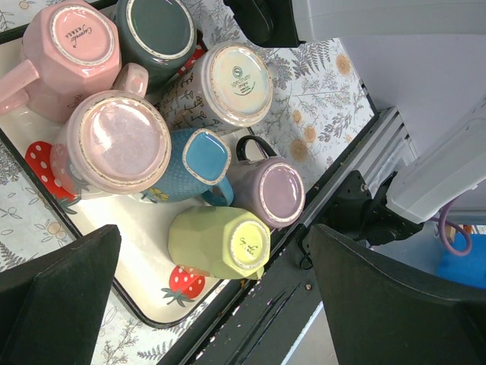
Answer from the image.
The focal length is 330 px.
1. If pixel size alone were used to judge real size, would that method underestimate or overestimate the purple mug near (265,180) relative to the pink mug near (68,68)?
Underestimate.
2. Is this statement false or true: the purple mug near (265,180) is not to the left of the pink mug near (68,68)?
True.
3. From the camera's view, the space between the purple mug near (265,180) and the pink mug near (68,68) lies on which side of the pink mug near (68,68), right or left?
Right.
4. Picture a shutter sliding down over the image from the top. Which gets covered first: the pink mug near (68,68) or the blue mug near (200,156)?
The pink mug.
